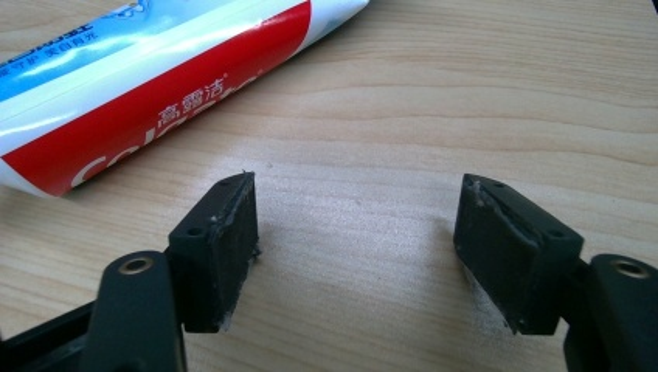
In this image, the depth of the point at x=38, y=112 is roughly 9 centimetres.
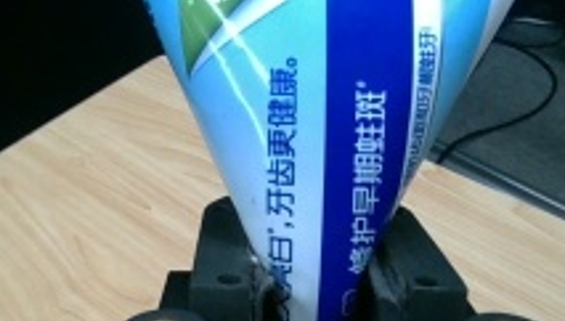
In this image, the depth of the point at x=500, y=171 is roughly 142 centimetres.
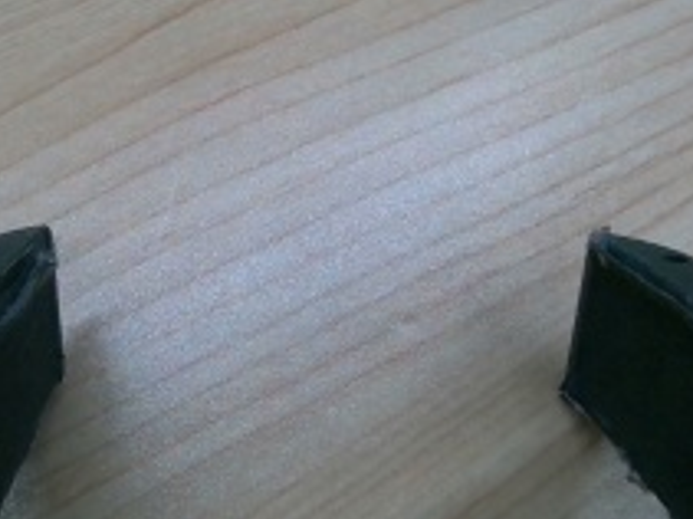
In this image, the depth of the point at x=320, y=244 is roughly 12 centimetres.
